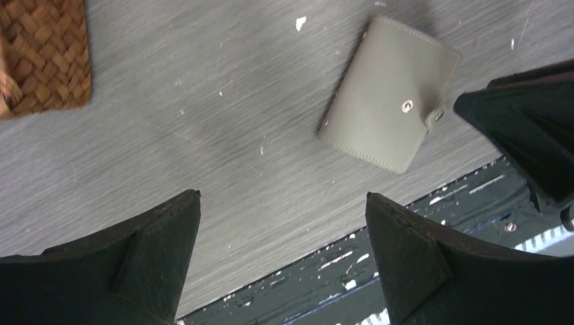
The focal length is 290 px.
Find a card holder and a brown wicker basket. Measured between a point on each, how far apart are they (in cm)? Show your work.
Card holder: at (385, 111), depth ≈ 22.9 cm
Brown wicker basket: at (45, 61), depth ≈ 16.6 cm
Difference in the image plane ≈ 21.7 cm
Depth difference = 22.9 - 16.6 = 6.3 cm
Total distance = √(difference in the image plane² + depth difference²) = √(21.7² + 6.3²) = 22.6 cm
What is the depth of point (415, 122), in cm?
23.1
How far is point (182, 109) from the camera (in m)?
0.23
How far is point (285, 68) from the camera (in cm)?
23.3
